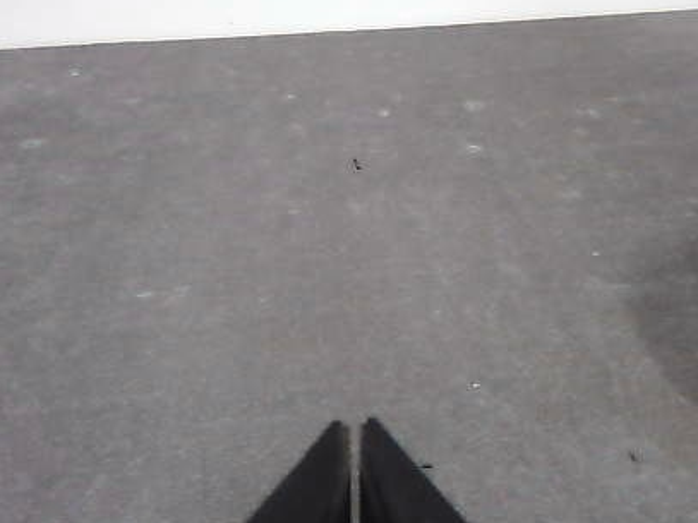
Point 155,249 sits forty centimetres from the camera.
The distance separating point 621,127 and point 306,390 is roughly thirty-one centimetres.
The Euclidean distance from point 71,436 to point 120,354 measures five centimetres.
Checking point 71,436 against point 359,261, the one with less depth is point 71,436.
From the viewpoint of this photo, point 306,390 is thirty-one centimetres away.
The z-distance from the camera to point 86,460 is twenty-eight centimetres.
